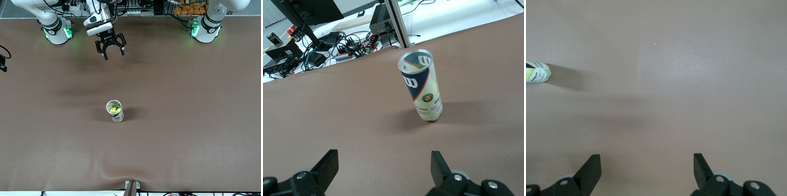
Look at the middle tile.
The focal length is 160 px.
The can at pixel column 423, row 94 sits 372 millimeters from the camera.
Measured across, the can at pixel column 423, row 94 comes to 71 millimeters.
